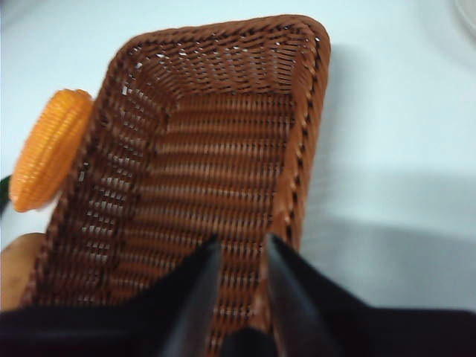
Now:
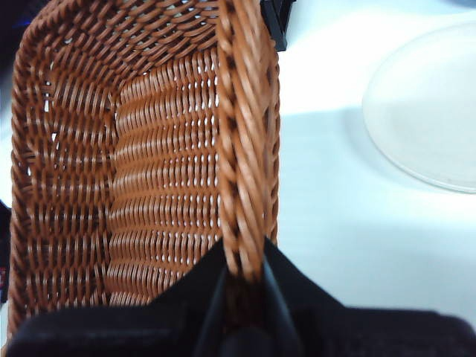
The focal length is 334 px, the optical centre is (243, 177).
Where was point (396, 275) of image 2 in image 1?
[466, 187]
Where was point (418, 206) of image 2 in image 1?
out of view
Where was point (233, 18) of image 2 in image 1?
moved
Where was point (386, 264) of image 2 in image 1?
[454, 174]
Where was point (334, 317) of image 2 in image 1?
on the gripper
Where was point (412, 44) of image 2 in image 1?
out of view
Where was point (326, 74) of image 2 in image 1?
out of view
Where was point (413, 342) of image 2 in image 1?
on the gripper
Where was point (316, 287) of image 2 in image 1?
on the gripper
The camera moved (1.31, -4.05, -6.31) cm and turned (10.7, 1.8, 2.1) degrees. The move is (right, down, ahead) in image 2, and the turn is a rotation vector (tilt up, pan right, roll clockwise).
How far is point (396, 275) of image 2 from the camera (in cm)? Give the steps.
Same point in image 1: (466, 187)
Lens distortion: small
Without the rotation = (466, 187) rotated by (-10.7, -1.8, -2.1) degrees = (457, 242)
Parallax in x = 457 - 396 = 61 px
Pixels from centre = 457 - 243 = 214 px
Depth = (focal length · move right - pixels from centre · move ahead) / parallax = (334 · 1.31 - 214 · (-6.31)) / 61 = (437.54 - (-1350.34)) / 61 = 1787.88 / 61 = 29.3 cm
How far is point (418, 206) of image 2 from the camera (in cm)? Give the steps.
Same point in image 1: out of view, so can't triangulate
Depth ≈ 31.4 cm
